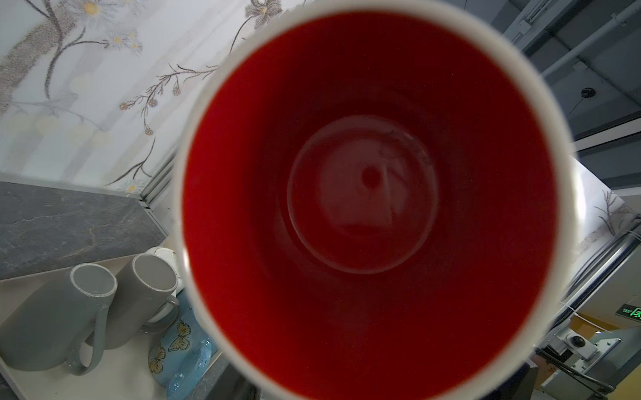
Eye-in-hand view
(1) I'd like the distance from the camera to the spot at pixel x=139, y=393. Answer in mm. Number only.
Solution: 351
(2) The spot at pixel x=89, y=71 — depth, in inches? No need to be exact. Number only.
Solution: 18
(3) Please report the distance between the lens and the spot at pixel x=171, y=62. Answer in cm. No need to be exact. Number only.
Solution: 58
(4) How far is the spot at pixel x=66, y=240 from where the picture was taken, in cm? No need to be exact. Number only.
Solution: 44
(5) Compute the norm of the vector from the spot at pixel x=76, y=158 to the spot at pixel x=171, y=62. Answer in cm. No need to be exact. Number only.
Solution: 30
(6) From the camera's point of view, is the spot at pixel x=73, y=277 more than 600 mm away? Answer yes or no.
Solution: No.
